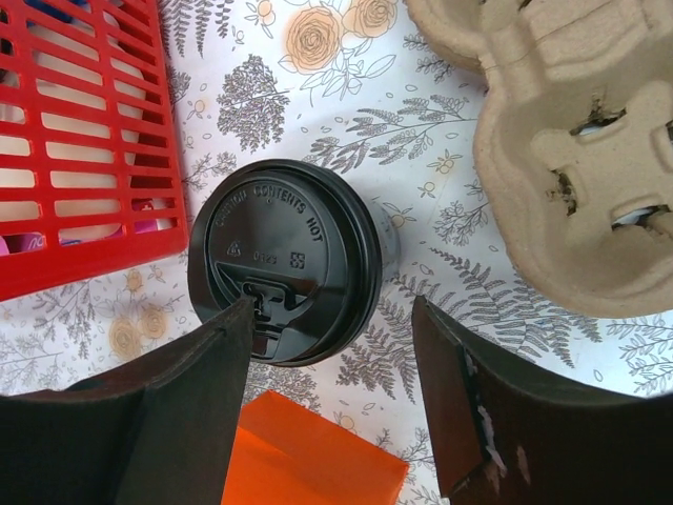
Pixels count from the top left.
The orange paper bag near <292, 458> lies roughly 130 millimetres from the fingertips.
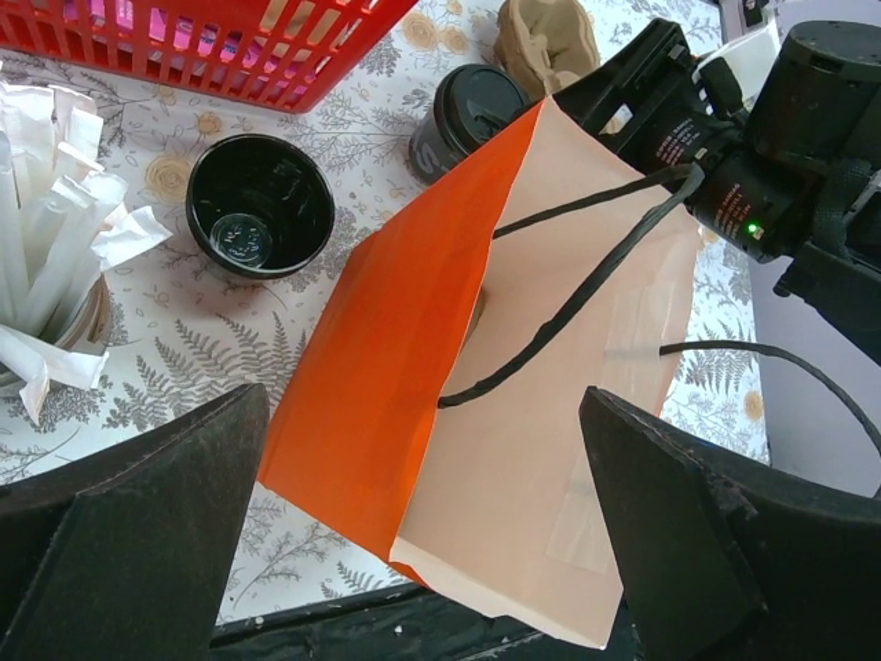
The black bowl near <258, 196> lies roughly 301 millimetres from the fingertips.
